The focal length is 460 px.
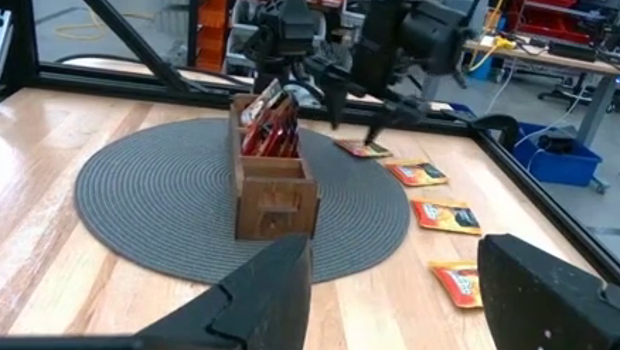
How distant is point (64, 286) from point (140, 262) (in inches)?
2.25

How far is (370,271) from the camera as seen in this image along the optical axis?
43.2 cm

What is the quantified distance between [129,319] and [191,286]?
2.08 inches

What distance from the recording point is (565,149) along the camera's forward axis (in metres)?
2.461

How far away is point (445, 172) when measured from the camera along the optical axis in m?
0.645

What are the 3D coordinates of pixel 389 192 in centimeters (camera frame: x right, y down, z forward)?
(10.2, 2.1, 57.0)

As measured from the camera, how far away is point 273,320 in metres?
0.072

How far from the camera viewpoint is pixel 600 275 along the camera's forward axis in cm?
47.1

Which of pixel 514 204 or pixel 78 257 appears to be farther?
pixel 514 204

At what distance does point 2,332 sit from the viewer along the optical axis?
326 mm

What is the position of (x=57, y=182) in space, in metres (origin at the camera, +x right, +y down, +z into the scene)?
(-0.255, 0.007, 0.488)

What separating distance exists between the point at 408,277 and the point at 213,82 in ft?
1.614

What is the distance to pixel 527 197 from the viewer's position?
61.1 centimetres

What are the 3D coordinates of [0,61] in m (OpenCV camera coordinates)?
(-0.400, -0.148, 0.624)

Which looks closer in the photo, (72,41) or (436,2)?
(436,2)

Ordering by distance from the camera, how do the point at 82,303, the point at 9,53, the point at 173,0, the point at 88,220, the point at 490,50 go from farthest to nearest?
1. the point at 173,0
2. the point at 490,50
3. the point at 9,53
4. the point at 88,220
5. the point at 82,303

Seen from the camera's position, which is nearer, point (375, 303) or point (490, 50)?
point (375, 303)

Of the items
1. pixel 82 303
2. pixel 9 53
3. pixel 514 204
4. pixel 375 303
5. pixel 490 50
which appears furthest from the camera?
pixel 490 50

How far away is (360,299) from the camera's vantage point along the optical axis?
0.398 m

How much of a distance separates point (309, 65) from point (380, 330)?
1.273 feet

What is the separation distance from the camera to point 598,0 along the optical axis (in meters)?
3.206

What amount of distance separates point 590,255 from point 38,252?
1.797 feet

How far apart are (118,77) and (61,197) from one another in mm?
329
